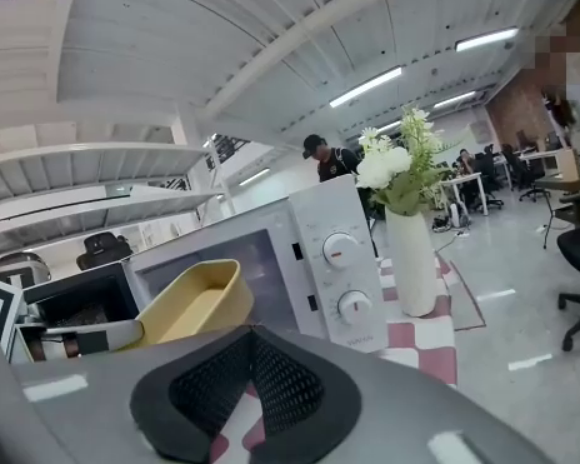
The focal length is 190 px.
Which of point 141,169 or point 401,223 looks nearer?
point 401,223

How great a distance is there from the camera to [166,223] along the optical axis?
4242 mm

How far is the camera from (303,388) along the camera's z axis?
0.212 ft

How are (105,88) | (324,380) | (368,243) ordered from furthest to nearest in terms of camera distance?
(105,88) → (368,243) → (324,380)

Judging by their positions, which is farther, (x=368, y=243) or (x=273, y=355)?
(x=368, y=243)

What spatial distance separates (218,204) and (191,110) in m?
1.405

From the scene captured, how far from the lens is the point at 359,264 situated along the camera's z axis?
220 millimetres

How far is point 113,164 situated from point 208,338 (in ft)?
5.790

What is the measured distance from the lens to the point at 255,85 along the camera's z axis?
2.301 meters

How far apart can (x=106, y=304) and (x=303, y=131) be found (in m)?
4.790

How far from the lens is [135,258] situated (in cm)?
27.6

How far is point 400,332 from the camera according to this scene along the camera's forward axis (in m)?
0.271

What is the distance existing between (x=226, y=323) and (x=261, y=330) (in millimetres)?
80

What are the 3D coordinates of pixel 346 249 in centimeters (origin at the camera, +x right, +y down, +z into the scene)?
(6.3, 1.9, 20.8)

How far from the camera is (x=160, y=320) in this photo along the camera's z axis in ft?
0.591

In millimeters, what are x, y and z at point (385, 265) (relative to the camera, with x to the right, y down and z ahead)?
(296, 101, 562)

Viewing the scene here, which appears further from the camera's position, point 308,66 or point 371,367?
point 308,66

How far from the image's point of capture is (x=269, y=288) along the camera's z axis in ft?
1.033

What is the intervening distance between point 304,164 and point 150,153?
12.344 ft

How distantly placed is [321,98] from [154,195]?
344.1cm

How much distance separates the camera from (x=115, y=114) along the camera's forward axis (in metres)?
1.326

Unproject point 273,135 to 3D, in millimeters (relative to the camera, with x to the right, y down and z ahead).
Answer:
(-319, -2106, 3885)

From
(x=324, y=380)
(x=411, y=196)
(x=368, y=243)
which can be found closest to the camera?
(x=324, y=380)
